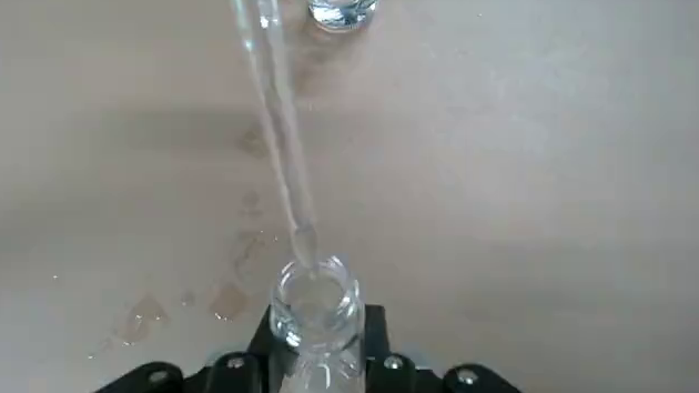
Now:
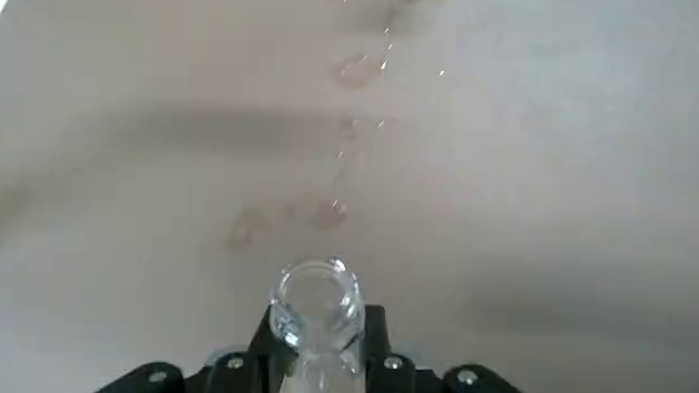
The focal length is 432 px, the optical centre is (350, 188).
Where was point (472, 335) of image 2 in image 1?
out of view
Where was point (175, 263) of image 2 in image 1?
[78, 346]
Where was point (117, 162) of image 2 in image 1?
[20, 232]
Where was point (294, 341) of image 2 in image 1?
moved
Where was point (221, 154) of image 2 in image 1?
[131, 222]
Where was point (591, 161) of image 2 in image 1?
[512, 222]
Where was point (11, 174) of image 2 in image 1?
out of view
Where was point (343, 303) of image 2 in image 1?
moved
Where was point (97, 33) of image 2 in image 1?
[5, 87]
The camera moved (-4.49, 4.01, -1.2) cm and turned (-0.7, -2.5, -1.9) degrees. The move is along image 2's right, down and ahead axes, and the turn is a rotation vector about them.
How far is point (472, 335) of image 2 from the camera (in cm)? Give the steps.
Same point in image 1: out of view, so can't triangulate
Estimated depth ≈ 25.0 cm
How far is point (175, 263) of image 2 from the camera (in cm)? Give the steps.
Same point in image 1: (78, 346)
Lens distortion: small
Corrected for the turn = (78, 346) rotated by (0.7, 2.5, 1.9) degrees = (100, 328)
Shift in x = 100 − 175 = -75 px
Pixels from centre = 100 − 350 = -250 px
Depth = (focal length × move right − pixels from centre × move ahead) ÷ shift = (432 × (-4.49) − (-250) × (-1.2)) ÷ (-75) = (-1939.68 − 300) ÷ (-75) = -2239.68 ÷ (-75) = 29.9 cm
